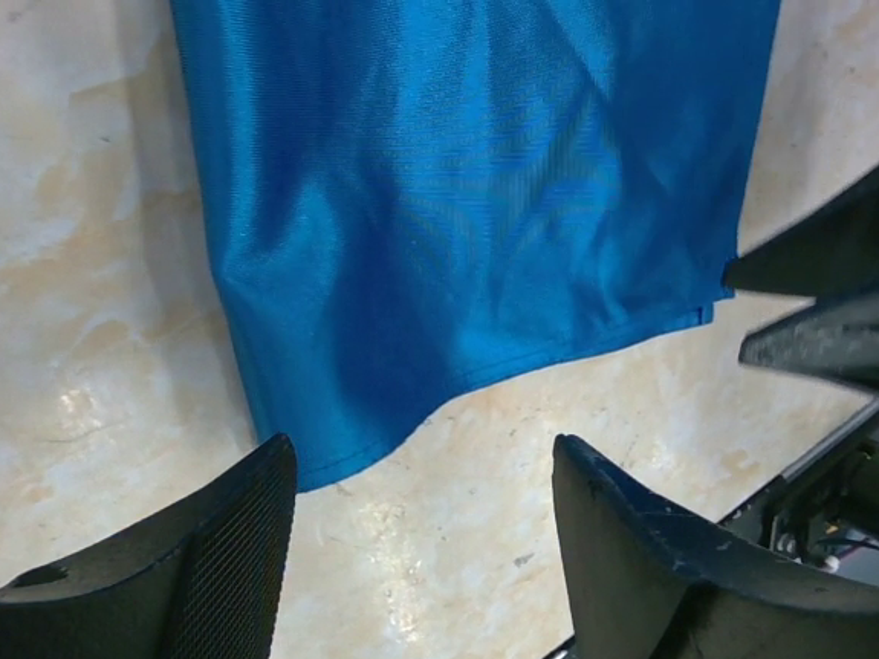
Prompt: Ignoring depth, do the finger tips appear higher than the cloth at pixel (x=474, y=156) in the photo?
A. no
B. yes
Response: A.

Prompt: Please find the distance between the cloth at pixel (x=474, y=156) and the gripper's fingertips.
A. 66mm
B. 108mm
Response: B.

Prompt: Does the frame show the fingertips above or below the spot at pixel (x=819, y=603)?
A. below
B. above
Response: B.

